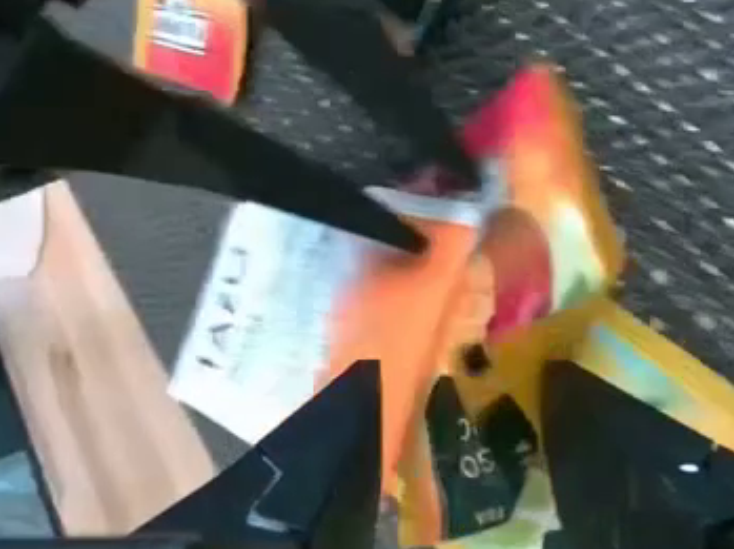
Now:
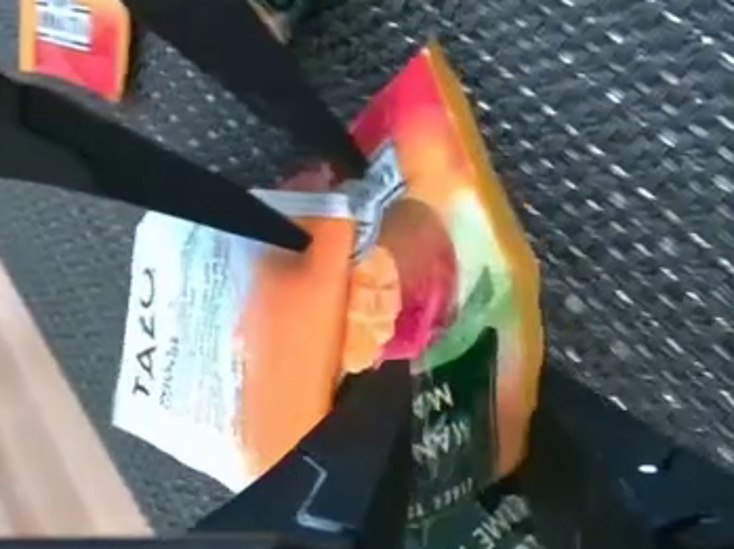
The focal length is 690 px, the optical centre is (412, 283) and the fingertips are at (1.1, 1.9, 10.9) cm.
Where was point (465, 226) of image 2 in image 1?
[564, 234]
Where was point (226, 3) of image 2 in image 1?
[371, 16]
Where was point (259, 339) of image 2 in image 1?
[351, 328]
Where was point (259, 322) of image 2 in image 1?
[354, 313]
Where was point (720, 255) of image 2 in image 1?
out of view
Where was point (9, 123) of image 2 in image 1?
[168, 134]
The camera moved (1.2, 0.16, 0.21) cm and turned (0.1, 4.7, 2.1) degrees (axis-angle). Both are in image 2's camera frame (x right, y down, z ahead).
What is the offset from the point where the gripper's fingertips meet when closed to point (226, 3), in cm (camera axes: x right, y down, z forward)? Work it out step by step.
In image 1: (371, 16)
Lens distortion: small
With the camera's turn undone = (371, 16) rotated by (-0.1, -4.7, -2.1) degrees = (304, 18)
Disparity in x = 304 - 226 = 78 px
Pixels from centre = 304 - 412 = -108 px
Depth = (focal length * move right - pixels from centre * move ahead) / disparity = (690 * 1.2 - (-108) * 0.21) / 78 = (828 - (-22.68)) / 78 = 850.68 / 78 = 10.9 cm
Right of the camera = (x - centre x) * depth / focal length = (226 - 412) * 10.9 / 690 = -2.9 cm
Down from the camera = (y - centre y) * depth / focal length = (3 - 283) * 10.9 / 690 = -4.4 cm
Offset = (right, down, depth) - fingertips = (-2.9, -4.4, 10.9) - (1.1, 1.9, 10.9) = (-4.0, -6.3, 0.0) cm
Between the fingers? no
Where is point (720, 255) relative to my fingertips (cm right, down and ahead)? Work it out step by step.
In image 1: out of view, so can't triangulate
Depth by eye ≈ 9.6 cm
Right of the camera = (x - centre x) * depth / focal length = (720 - 412) * 9.6 / 690 = 4.3 cm
Down from the camera = (y - centre y) * depth / focal length = (255 - 283) * 9.6 / 690 = -0.4 cm
Offset = (right, down, depth) - fingertips = (4.3, -0.4, 9.6) - (1.1, 1.9, 10.9) = (3.2, -2.3, -1.3) cm
Between the fingers? no
